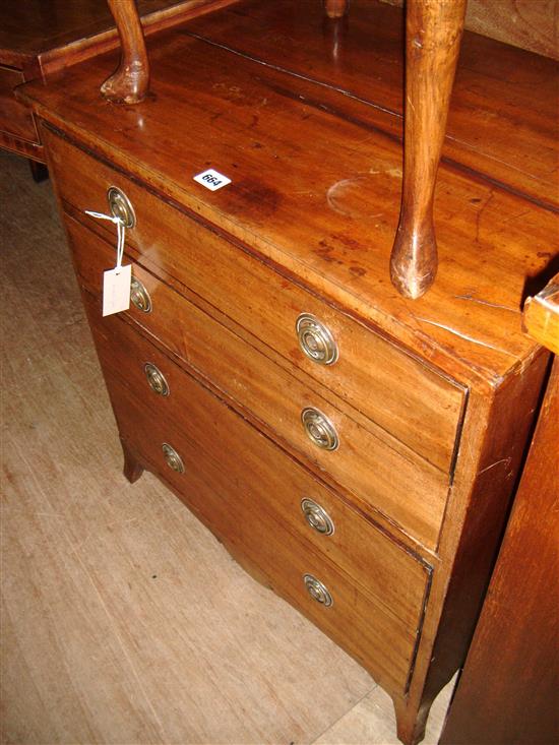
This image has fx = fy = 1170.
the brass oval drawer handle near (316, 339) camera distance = 1.25 m
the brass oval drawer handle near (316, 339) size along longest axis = 0.06 m
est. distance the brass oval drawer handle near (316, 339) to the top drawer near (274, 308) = 0.07 m
